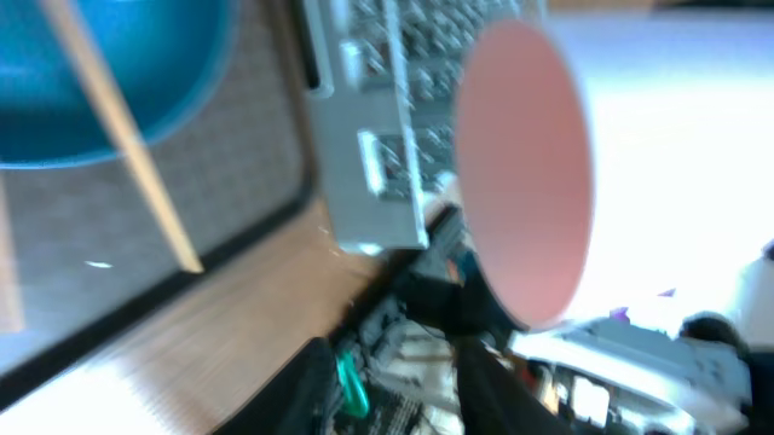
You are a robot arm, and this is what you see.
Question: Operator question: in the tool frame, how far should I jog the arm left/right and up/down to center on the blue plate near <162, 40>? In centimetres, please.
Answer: 12.9 centimetres to the left; 6.6 centimetres up

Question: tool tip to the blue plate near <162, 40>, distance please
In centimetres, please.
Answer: about 22.6 centimetres

